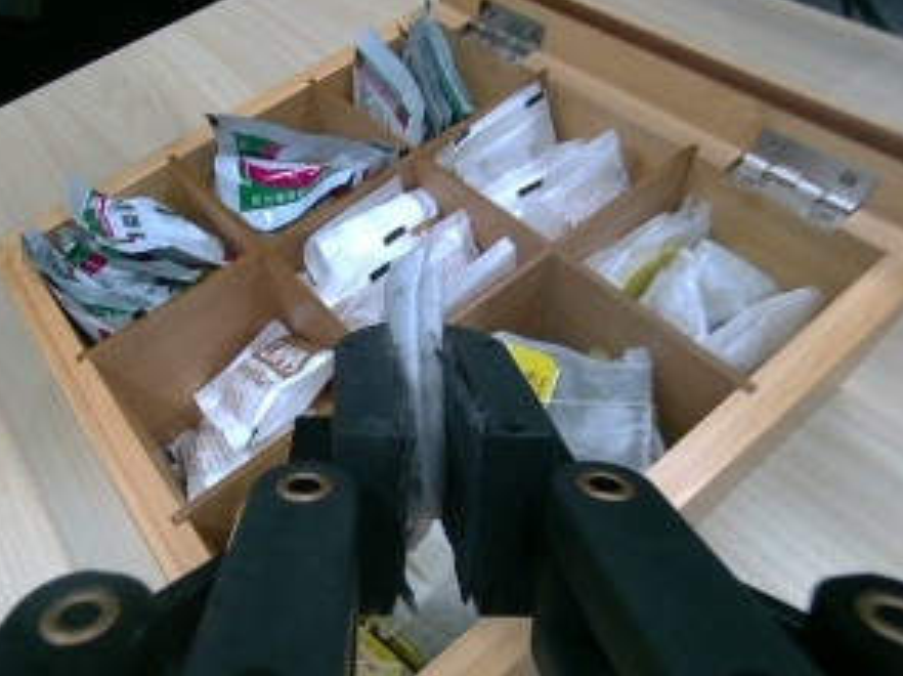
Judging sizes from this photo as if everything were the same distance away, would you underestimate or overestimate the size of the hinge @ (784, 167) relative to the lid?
overestimate
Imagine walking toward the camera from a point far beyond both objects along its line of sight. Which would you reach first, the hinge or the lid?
the lid
